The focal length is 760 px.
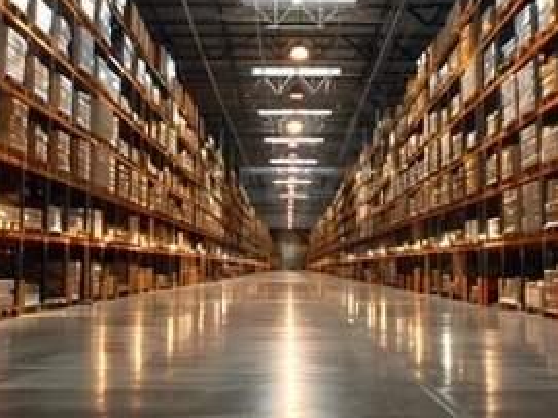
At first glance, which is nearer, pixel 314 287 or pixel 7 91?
pixel 7 91

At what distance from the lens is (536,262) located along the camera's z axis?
1480 centimetres

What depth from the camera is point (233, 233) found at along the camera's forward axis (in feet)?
137

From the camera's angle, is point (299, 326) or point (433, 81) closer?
point (299, 326)

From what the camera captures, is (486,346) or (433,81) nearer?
(486,346)

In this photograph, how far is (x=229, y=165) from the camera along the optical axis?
136 feet

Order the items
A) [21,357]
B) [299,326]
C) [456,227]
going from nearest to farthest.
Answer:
[21,357]
[299,326]
[456,227]

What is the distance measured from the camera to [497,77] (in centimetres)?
1346

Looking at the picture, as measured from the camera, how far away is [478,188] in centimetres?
1474

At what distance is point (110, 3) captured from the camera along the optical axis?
15.3 meters

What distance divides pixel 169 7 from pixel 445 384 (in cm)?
1833

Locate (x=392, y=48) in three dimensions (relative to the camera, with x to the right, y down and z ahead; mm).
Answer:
(3570, -5055, 23509)

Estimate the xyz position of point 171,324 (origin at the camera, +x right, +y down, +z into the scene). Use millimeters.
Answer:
(-1244, 1339, 8947)

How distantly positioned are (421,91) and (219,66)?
342 inches

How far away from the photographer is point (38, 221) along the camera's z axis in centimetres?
1157

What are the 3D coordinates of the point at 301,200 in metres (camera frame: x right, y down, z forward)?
(1.99, -0.74, 65.46)

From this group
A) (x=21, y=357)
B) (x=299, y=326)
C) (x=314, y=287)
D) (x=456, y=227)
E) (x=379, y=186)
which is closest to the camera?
(x=21, y=357)

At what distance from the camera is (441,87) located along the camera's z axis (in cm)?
1765

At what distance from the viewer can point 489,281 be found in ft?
47.2

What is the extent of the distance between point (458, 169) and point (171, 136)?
30.9ft

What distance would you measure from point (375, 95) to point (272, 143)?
11.2m

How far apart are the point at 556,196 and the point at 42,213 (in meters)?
7.75

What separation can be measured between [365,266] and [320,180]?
19.5 metres
